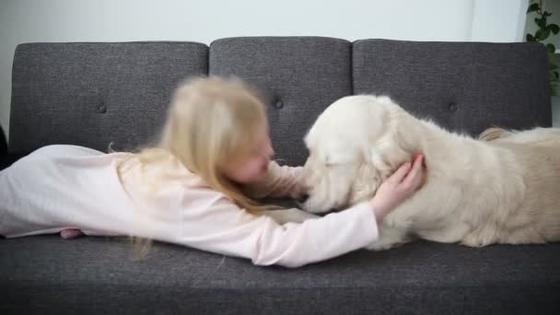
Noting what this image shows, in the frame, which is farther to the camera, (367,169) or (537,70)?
(537,70)

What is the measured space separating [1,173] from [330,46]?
1.61 m

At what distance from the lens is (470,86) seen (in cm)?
202

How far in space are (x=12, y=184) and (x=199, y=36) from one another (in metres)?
1.79

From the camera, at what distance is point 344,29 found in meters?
2.77

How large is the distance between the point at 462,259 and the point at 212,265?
0.79 meters

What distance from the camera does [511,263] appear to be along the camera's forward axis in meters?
1.16

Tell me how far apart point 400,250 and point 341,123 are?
476 mm

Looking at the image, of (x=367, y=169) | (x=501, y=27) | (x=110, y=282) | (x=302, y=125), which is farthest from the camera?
(x=501, y=27)

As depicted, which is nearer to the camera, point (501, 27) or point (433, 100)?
point (433, 100)

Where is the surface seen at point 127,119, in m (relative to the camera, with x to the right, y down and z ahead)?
(-0.81, -0.20, 1.97)

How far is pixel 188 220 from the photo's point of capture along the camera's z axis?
114 cm

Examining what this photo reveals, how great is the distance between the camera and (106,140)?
1.97m

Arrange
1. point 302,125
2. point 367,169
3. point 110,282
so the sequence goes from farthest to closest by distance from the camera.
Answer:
point 302,125 > point 367,169 > point 110,282

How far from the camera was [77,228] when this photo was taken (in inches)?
50.9

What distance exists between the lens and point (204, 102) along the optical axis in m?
1.13

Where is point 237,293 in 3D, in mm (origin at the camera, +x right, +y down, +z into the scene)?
(-120, 380, 1042)

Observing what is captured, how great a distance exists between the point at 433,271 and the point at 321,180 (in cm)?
45

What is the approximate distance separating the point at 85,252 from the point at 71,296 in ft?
0.50

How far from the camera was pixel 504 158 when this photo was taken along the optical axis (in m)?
1.37

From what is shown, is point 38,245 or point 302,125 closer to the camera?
point 38,245

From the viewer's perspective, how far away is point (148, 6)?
2.69m

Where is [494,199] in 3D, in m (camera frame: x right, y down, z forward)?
(0.75, 0.15, 1.31)
